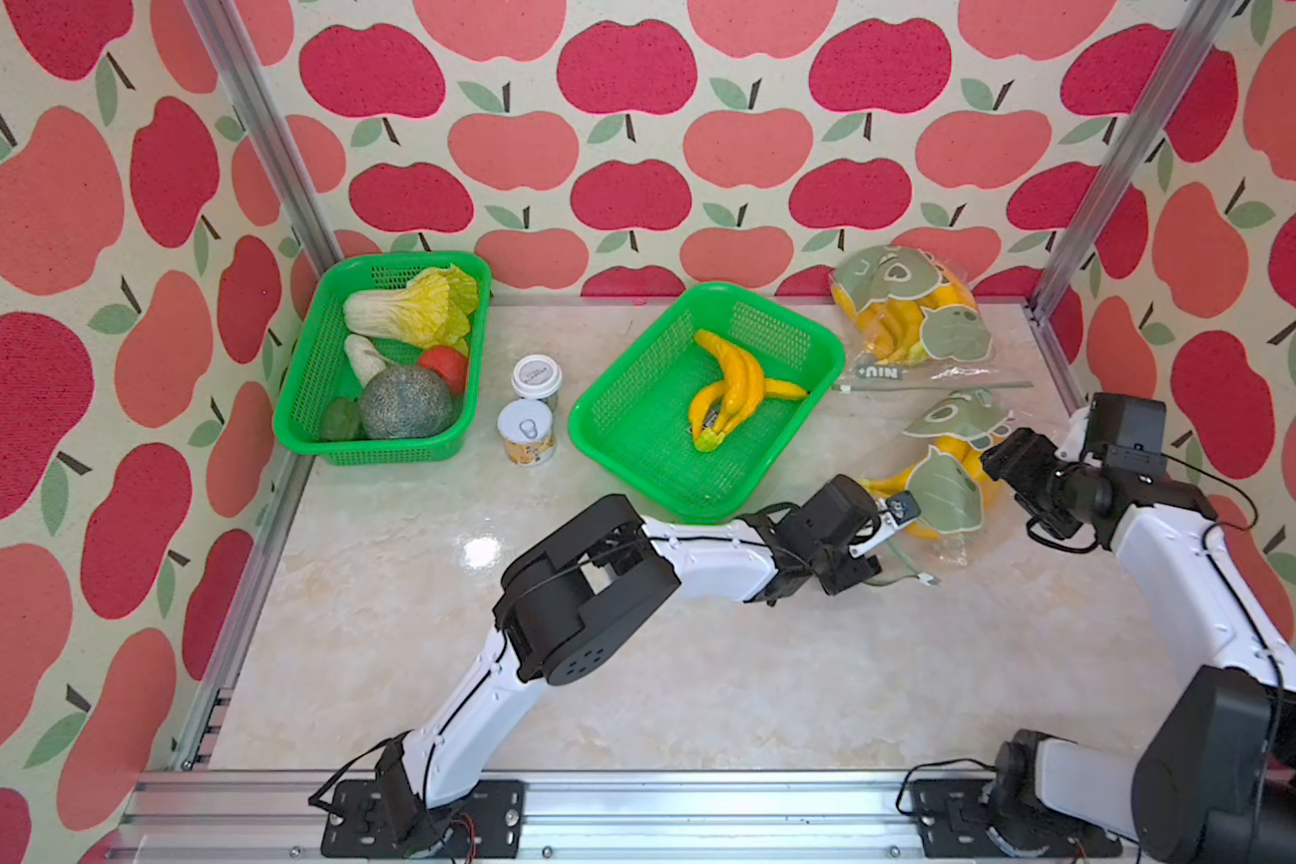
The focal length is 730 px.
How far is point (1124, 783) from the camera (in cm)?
52.3
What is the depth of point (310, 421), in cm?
102.5
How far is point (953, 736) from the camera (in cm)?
80.8
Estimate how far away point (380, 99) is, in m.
1.00
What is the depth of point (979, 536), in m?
0.84
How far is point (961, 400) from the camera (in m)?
0.98
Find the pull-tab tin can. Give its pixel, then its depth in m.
(526, 426), 1.008 m
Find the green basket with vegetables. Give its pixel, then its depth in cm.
(387, 359), 111.1 cm
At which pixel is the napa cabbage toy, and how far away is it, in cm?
(435, 308), 108.6 cm
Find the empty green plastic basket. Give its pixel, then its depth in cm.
(636, 415), 107.7 cm
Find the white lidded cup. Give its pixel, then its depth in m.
(537, 377), 1.048 m
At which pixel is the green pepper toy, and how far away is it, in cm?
(342, 419), 101.5 cm
